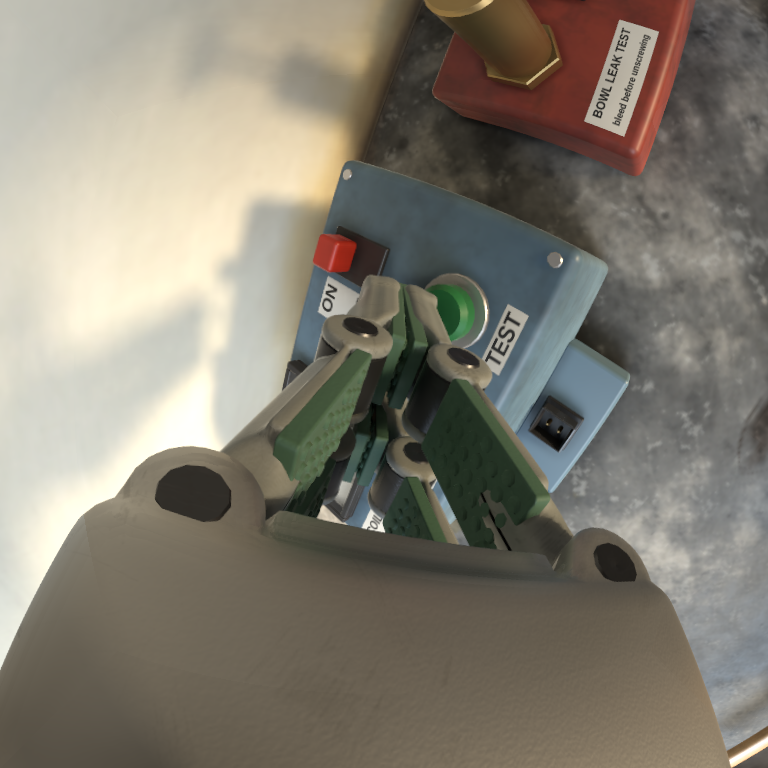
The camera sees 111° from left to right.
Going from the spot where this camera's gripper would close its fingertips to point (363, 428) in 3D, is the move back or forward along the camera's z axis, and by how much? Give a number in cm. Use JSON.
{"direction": "back", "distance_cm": 2.1}

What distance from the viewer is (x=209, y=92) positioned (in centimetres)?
16.7

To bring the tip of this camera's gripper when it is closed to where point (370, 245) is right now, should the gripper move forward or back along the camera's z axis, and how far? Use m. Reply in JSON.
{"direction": "forward", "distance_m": 0.036}

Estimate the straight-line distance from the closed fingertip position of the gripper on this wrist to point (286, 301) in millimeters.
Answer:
218

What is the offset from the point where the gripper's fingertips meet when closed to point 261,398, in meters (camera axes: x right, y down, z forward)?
(-0.116, 0.019, 0.237)

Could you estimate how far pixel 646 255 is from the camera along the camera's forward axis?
18.6 cm

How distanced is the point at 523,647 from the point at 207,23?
0.27 meters

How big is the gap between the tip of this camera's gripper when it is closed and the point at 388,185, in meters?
0.08

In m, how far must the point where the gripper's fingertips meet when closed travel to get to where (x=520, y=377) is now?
0.06

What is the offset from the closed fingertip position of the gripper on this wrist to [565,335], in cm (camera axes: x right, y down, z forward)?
(9.0, -1.8, 4.9)

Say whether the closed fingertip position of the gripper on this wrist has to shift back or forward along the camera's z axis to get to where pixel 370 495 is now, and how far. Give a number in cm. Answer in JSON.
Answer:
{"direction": "back", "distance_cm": 1.8}

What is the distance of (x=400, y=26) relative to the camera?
220 mm

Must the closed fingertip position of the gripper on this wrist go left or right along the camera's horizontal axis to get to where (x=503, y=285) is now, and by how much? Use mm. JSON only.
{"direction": "right", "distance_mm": 45}

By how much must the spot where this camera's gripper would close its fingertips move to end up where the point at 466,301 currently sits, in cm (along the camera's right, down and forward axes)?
(3.1, -2.4, 0.8)

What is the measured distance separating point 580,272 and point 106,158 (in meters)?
0.23

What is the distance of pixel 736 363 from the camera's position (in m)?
0.16

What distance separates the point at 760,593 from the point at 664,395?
7.01 inches

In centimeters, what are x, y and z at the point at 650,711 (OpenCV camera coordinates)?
(2.8, 3.5, 2.5)

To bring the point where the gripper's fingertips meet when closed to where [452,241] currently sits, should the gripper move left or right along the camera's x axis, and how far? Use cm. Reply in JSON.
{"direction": "right", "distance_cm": 2.8}

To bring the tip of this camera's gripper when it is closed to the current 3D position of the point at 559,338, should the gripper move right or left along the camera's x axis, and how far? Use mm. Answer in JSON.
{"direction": "right", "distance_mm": 81}
